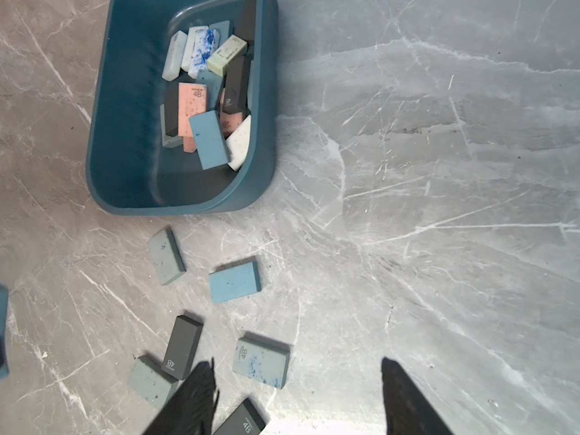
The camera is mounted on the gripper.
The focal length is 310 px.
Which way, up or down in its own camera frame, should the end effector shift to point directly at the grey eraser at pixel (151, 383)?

Down

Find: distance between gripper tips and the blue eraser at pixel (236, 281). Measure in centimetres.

17.8 centimeters

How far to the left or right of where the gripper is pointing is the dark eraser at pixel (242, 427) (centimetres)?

4.5 centimeters left

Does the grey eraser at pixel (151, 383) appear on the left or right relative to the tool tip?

Left

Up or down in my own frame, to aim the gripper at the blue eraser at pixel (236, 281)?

Down

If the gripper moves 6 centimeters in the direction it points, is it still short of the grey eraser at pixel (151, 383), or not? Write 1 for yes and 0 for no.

1

